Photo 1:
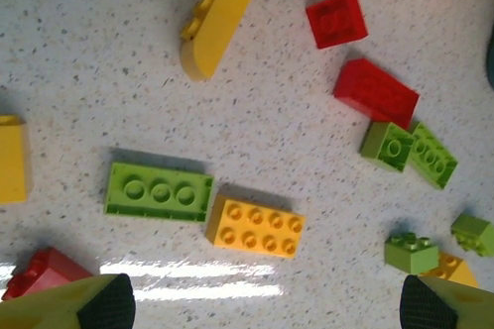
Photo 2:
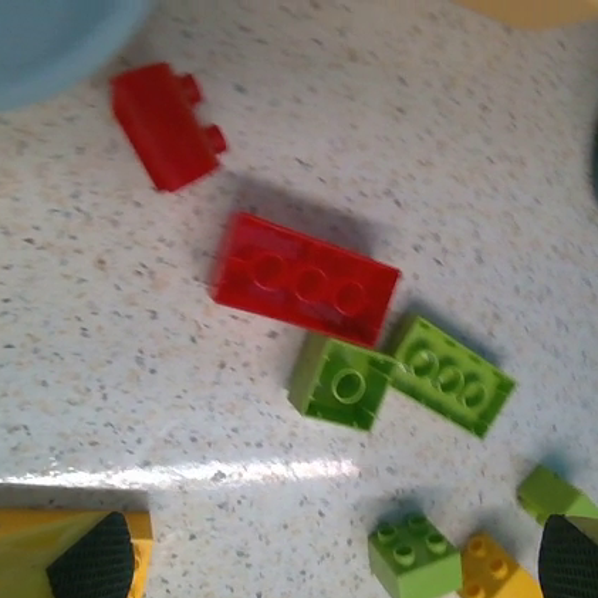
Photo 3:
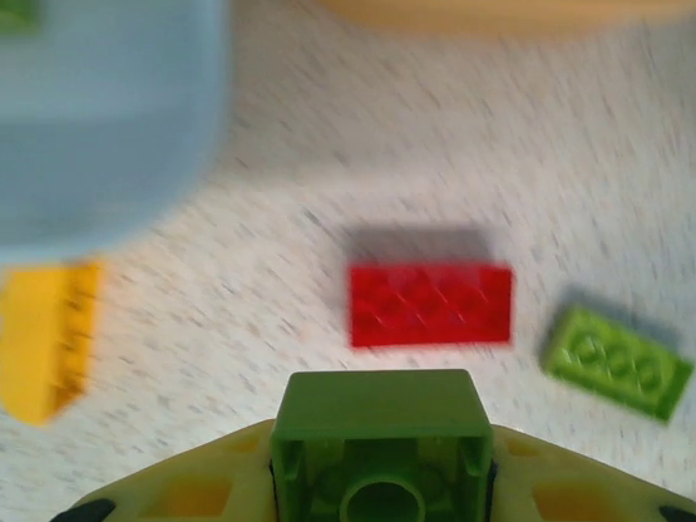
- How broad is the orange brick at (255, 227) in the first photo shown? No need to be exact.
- Best guess: 3 cm.
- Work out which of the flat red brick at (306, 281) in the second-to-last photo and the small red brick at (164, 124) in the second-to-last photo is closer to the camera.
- The small red brick.
